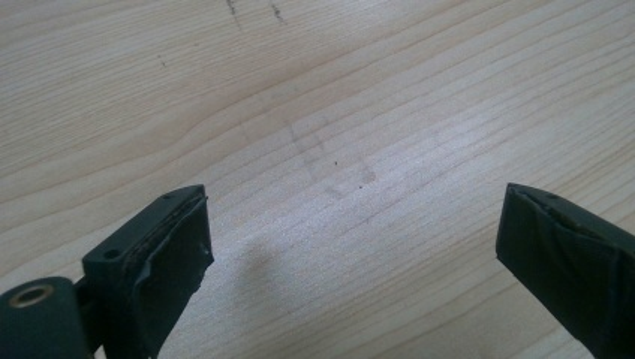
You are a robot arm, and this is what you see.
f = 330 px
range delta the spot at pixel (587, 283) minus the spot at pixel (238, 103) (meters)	-0.089
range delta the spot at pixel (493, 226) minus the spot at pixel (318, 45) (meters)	-0.033
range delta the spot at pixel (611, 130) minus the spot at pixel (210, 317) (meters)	0.023
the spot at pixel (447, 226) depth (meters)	0.129
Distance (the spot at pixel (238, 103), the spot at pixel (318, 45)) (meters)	0.050
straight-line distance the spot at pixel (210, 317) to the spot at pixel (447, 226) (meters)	0.097
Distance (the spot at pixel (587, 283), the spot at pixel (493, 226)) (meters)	0.070
